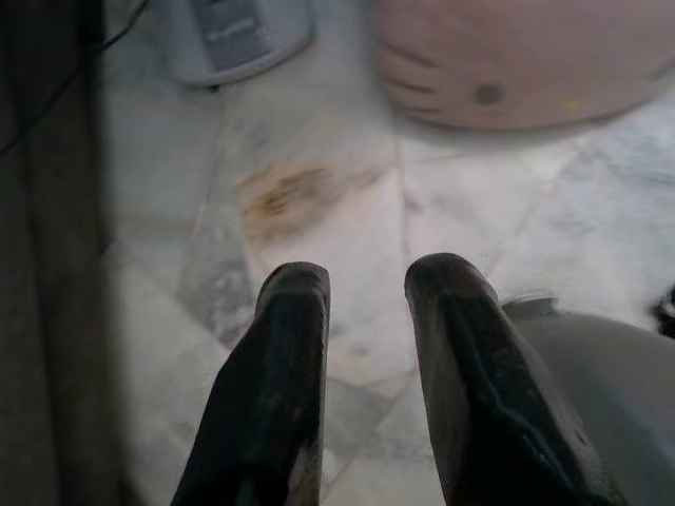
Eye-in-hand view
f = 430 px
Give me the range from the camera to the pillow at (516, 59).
about 0.424 meters

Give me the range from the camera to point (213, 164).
about 0.689 meters

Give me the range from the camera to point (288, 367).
about 0.061 meters

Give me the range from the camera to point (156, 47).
about 0.753 meters

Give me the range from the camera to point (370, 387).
about 0.623 meters

